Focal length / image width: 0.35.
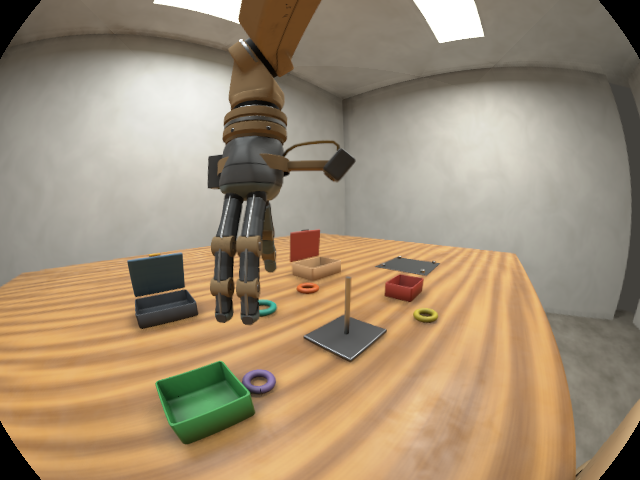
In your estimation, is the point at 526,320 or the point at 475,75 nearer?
the point at 526,320

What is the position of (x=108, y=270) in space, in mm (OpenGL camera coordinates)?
(-1006, -145, -705)

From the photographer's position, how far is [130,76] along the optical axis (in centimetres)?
103.7

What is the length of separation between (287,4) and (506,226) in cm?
267.5

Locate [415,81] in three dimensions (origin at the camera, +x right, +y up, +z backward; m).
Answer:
(1.275, 2.116, -2.237)

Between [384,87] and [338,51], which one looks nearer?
[338,51]

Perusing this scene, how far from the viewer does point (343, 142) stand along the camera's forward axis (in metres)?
3.171

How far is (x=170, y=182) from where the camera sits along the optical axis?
1.560 m

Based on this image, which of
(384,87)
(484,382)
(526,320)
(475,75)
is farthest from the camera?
(384,87)

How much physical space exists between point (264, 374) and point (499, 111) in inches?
117.67

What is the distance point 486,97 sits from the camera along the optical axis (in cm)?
167.3

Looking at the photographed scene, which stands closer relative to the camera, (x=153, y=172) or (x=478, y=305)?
(x=478, y=305)

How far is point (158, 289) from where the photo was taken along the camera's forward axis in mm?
450

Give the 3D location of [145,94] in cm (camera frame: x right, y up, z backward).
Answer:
(-152.4, 127.1, -120.5)

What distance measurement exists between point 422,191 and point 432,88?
4.592 ft

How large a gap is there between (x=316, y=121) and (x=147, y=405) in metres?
3.148

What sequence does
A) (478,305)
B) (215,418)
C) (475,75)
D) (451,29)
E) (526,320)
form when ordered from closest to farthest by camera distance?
(215,418)
(526,320)
(478,305)
(451,29)
(475,75)

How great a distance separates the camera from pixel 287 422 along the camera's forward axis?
0.191 meters

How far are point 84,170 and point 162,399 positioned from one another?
6.530 feet

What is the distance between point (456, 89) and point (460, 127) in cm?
52.9

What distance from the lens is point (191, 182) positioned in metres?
1.704

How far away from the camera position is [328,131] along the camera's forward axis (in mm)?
2910

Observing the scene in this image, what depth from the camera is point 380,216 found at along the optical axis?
9.643 feet
